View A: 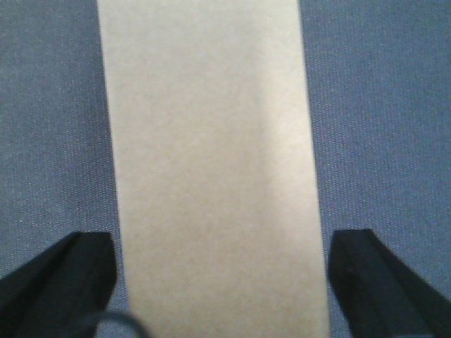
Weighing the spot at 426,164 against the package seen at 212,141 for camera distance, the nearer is the package seen at 212,141.
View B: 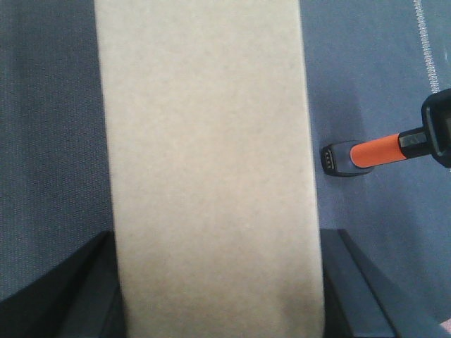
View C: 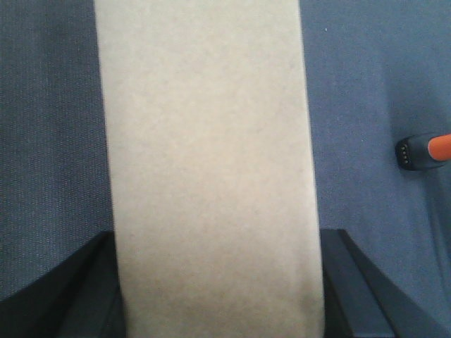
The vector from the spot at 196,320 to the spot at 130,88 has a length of 5.4 cm.
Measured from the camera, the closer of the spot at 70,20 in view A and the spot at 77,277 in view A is the spot at 77,277 in view A.
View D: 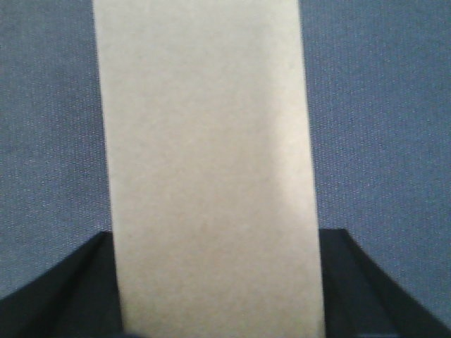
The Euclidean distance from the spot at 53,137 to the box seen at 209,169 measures 19.6 cm.
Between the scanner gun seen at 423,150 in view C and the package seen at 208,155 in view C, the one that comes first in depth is the package.
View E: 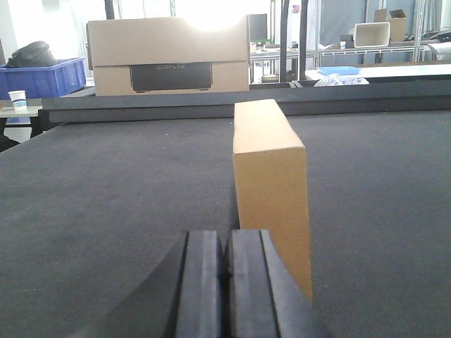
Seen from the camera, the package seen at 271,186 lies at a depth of 25.6 cm.
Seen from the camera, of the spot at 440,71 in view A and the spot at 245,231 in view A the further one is the spot at 440,71 in view A.
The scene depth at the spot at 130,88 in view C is 8.1 cm.
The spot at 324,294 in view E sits 32.6 cm from the camera.
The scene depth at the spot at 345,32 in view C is 46.1 cm.
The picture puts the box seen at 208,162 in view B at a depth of 7.6 cm.
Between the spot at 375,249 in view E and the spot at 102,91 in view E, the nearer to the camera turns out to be the spot at 375,249 in view E.
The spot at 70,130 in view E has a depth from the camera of 101.0 cm.
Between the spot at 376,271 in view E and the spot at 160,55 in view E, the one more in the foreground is the spot at 376,271 in view E.
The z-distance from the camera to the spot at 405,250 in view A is 23.7 cm.
